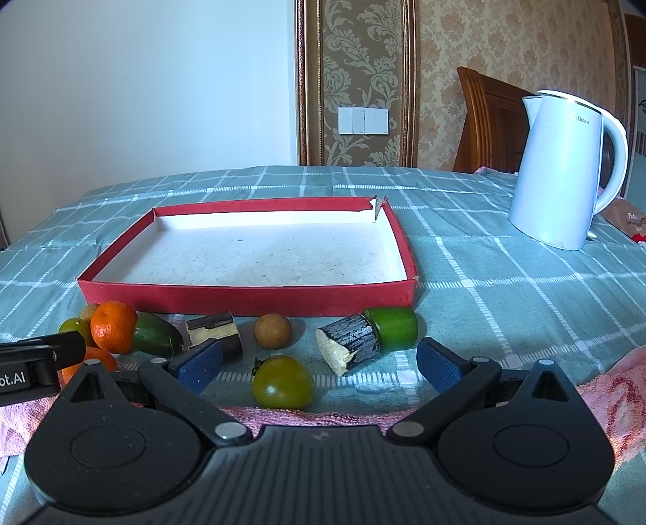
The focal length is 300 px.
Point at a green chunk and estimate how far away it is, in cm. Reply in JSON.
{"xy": [395, 325], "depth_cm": 19.3}
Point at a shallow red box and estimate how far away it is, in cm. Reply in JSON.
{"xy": [310, 256], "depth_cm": 32.2}
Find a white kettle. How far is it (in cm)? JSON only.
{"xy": [555, 203], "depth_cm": 33.4}
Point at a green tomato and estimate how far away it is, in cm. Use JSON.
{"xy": [283, 383], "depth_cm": 15.6}
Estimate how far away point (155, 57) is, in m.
0.661
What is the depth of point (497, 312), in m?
0.239
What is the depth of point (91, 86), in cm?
62.7
